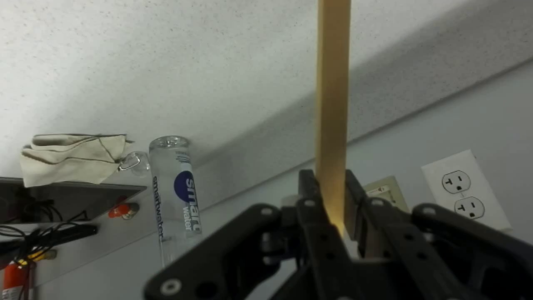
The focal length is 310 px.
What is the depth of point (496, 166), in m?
0.415
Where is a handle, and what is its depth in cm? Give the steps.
Location: (333, 83)
Edge pixels: (316, 117), (347, 118)
Size in the image = sqrt((347 - 316)^2 + (118 - 117)^2) = 31 px
Real size ≈ 1.4 cm
Depth = focal length * real size / size in the image = 310 * 1.4 / 31 = 14.0 cm
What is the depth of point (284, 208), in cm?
13.1
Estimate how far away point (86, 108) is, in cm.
44.6
